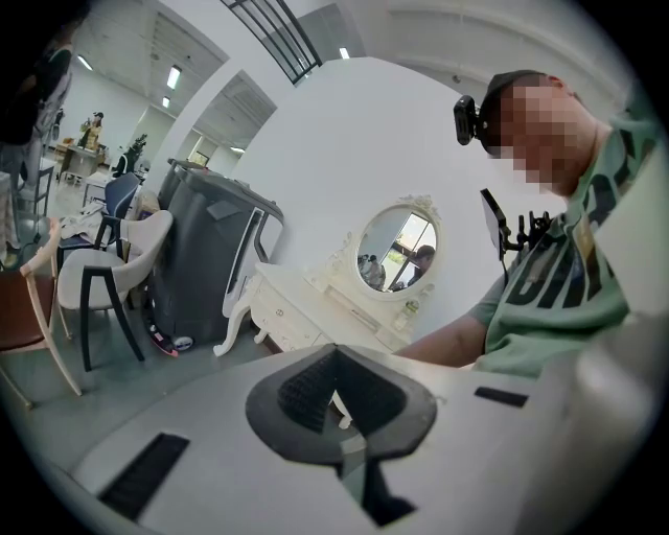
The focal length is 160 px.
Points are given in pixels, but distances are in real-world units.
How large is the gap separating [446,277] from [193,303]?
4.783ft

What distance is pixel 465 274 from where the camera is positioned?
2.448ft

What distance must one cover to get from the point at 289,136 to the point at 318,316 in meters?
1.86

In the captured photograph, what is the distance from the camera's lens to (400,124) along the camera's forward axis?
0.95 m

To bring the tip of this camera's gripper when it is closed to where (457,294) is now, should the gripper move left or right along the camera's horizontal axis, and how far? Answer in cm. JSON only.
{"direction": "right", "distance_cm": 69.7}

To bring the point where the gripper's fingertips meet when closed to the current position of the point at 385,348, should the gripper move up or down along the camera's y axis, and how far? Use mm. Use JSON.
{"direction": "down", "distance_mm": 377}

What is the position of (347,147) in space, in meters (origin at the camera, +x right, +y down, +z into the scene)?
(0.116, -0.965, 1.108)

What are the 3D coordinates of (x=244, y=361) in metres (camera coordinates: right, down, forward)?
(-0.682, 0.729, 1.004)

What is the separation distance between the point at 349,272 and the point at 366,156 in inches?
34.76

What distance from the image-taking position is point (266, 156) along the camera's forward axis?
1527 mm

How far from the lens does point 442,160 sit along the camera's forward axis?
2.705 feet

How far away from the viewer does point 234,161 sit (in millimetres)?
4457

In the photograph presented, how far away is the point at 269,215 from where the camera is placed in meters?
0.88

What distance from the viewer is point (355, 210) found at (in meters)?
1.04

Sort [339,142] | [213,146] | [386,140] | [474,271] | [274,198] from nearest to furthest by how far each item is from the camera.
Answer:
1. [474,271]
2. [386,140]
3. [339,142]
4. [274,198]
5. [213,146]

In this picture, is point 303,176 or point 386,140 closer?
point 386,140

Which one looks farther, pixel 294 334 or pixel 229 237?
pixel 229 237

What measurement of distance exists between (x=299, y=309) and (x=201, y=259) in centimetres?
57.0

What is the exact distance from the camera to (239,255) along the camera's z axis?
84.5cm

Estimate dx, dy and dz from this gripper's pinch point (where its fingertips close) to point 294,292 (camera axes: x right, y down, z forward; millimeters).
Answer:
(-200, 75, 644)

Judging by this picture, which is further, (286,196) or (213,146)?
(213,146)

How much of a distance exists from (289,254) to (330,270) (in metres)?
0.40

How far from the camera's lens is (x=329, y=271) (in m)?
1.05

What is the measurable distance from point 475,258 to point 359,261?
0.71 meters

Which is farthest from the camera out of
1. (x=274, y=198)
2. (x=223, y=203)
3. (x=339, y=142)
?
(x=274, y=198)

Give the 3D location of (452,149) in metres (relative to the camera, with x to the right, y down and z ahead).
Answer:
(0.833, -0.816, 0.800)

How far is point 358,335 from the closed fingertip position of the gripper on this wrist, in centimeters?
68.1
